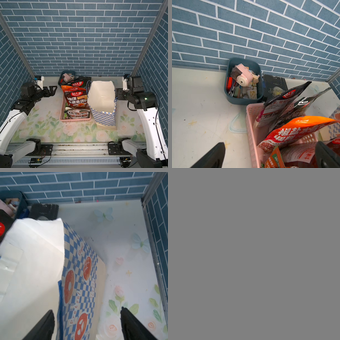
Tell me how far the end effector's fingertips are from the teal bin at (x=243, y=100). I need it in cm. Leave out the unit.
31.3
Tell me how far the end effector's fingertips are from the dark book at (x=275, y=87). I need it in cm. Leave out the unit.
44.1
